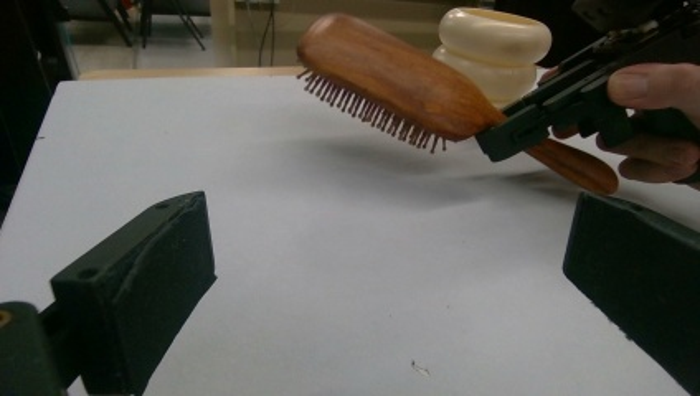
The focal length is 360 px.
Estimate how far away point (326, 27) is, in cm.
23.6
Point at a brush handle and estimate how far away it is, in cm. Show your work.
Location: (581, 169)
Opposite edges: (535, 145), (616, 186)
Size in the image = √((616 - 535)² + (186 - 145)²) = 91 px
Real size ≈ 6.3 cm
Distance = focal length × real size / size in the image = 360 × 6.3 / 91 = 24.9 cm
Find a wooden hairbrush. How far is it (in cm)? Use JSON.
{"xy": [370, 75], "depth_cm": 23.0}
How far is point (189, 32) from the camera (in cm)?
324.7
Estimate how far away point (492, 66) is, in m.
0.32
